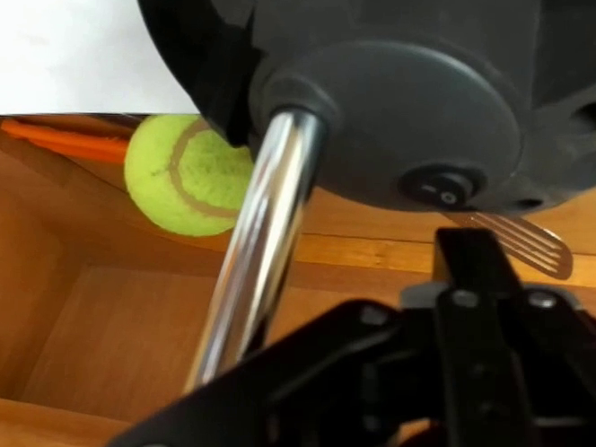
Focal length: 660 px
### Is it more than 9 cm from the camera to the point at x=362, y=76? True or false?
true

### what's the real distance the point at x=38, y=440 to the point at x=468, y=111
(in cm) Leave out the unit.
19.6

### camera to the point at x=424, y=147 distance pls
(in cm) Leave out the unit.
14.5

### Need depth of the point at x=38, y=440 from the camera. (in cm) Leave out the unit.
24.4

